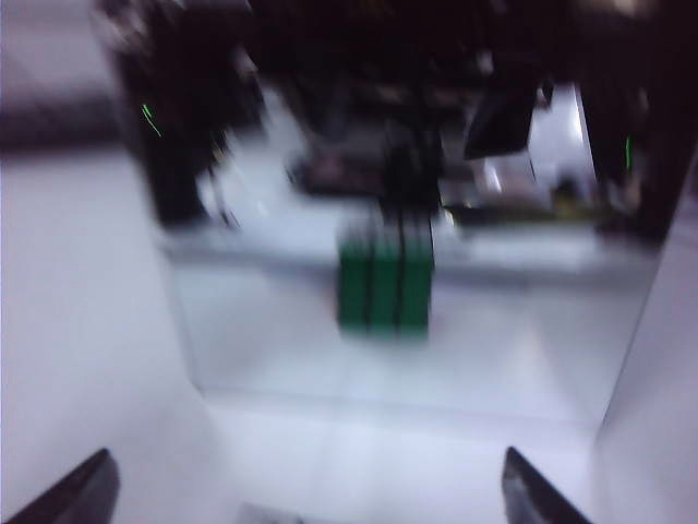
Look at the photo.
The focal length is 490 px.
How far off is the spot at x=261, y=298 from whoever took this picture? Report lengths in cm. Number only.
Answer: 31.6
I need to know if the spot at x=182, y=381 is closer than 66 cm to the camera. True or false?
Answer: true
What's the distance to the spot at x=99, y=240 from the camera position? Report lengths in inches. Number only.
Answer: 14.5
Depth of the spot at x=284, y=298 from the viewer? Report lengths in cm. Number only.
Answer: 31.5
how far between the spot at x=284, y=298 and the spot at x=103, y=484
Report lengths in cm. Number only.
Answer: 23.3
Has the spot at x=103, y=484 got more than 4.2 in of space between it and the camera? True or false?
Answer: false
